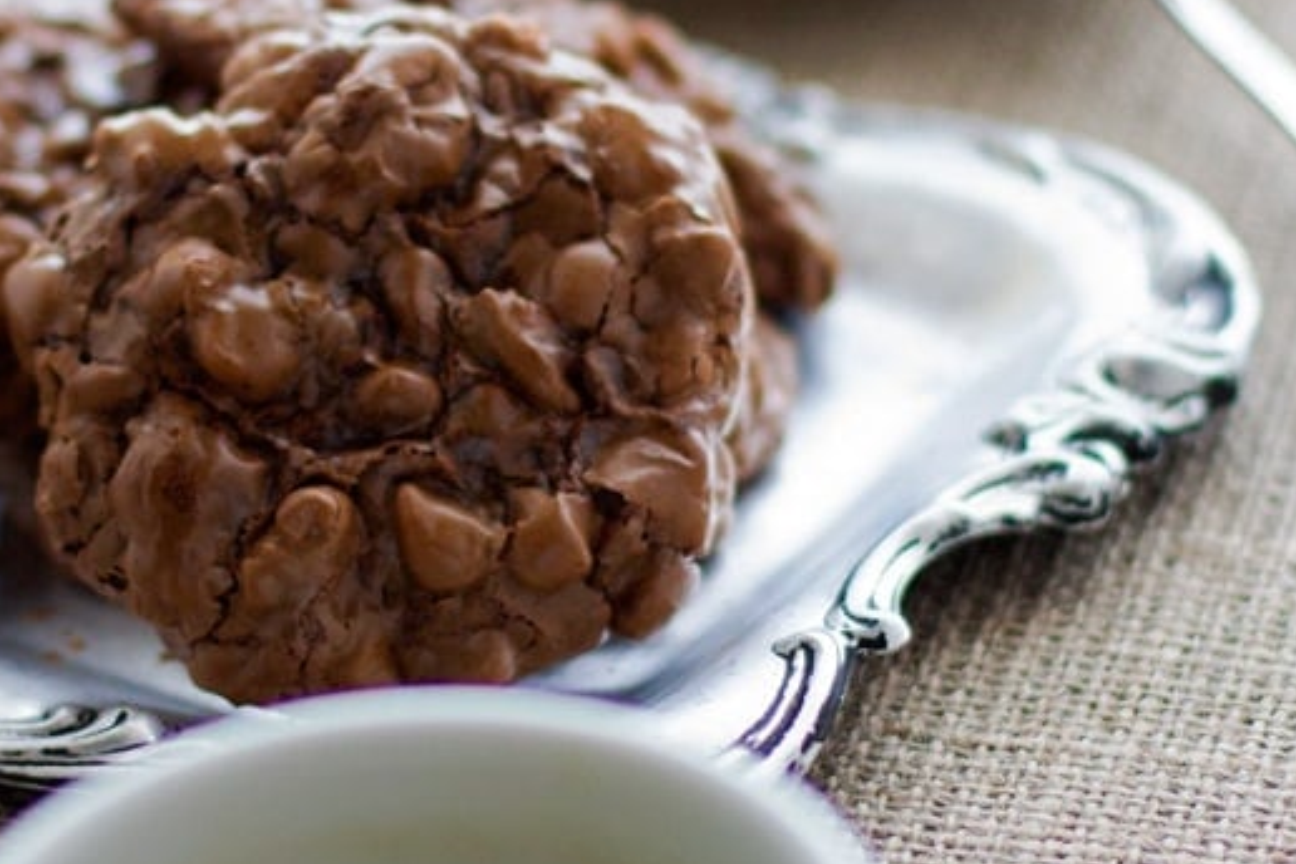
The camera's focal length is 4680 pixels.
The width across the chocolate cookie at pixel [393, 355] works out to 0.076 m.
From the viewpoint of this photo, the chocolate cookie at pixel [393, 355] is 0.499 m away.
